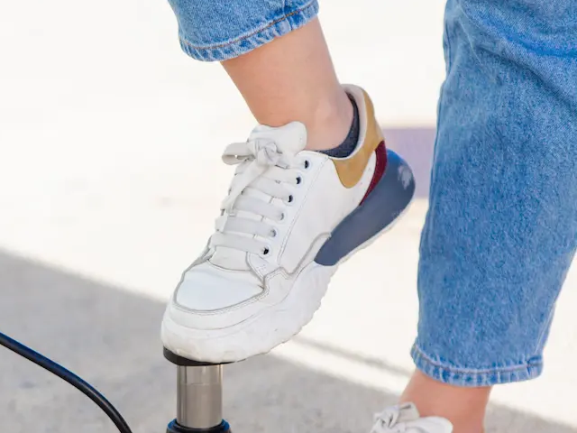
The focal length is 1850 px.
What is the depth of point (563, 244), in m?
1.555
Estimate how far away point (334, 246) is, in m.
1.588
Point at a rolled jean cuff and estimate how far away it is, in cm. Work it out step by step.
Pixel: (251, 35)
Opposite edges: (188, 56), (316, 11)
Span in pixels = √((316 − 188)² + (56 − 11)²) = 136 px
Physical span ≈ 11.0 cm
Depth = focal length × physical span / span in pixels = 1850 × 11.0 / 136 = 149.6 cm
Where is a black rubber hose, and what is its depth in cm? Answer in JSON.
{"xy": [58, 373], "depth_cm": 155.4}
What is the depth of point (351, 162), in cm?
157.3
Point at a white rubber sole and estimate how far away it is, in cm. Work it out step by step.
Pixel: (262, 322)
Opposite edges: (182, 356), (409, 205)
Span in pixels = √((409 − 182)² + (356 − 205)²) = 273 px
Physical span ≈ 22.4 cm
Depth = focal length × physical span / span in pixels = 1850 × 22.4 / 273 = 151.8 cm
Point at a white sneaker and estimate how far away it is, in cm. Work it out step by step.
Pixel: (281, 237)
Opposite edges: (182, 356), (377, 124)
Span in pixels = √((377 − 182)² + (356 − 124)²) = 303 px
Physical span ≈ 25.3 cm
Depth = focal length × physical span / span in pixels = 1850 × 25.3 / 303 = 154.5 cm
